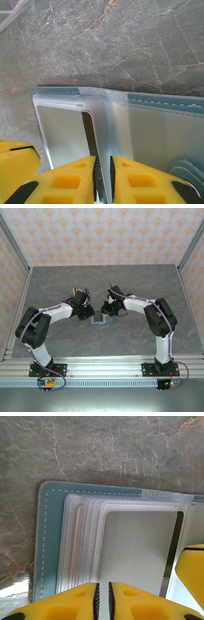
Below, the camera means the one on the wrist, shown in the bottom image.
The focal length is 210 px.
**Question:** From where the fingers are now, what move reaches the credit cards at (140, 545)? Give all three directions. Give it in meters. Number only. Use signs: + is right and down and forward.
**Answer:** (0.022, -0.003, 0.033)

